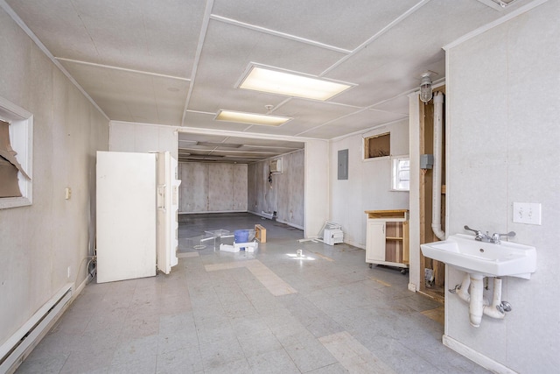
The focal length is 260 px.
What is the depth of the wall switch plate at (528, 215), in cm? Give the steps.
Opposite edges: (512, 213), (541, 213)
Actual size ~ 19.6 cm
Size in pixels = 541 - 512 = 29 px
Distance = focal length * actual size / size in pixels = 260 * 19.6 / 29 = 175.7 cm
